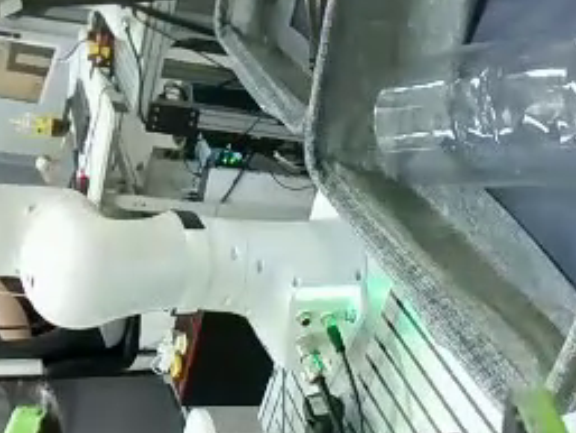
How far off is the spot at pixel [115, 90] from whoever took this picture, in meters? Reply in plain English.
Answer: About 2.69m from the camera.
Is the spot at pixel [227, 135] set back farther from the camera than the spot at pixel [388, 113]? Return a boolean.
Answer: True
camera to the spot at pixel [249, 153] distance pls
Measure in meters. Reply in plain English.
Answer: Around 2.86m.
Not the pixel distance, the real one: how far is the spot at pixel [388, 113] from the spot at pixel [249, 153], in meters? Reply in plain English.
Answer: It comes to 2.33m.
